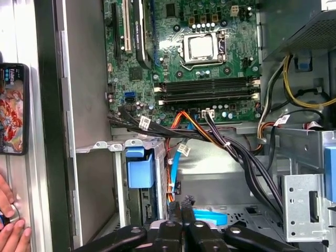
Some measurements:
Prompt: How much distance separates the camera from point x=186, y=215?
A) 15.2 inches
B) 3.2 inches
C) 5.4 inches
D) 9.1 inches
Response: C

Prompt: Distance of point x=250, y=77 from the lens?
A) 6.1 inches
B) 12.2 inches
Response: B

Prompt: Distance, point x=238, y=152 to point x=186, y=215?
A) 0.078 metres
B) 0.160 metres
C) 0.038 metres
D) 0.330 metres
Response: B

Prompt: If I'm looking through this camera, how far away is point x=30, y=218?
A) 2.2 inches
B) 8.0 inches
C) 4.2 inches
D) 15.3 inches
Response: D

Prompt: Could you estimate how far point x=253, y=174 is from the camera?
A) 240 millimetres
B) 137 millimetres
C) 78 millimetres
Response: A

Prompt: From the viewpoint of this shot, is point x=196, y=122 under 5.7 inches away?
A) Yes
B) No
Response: B

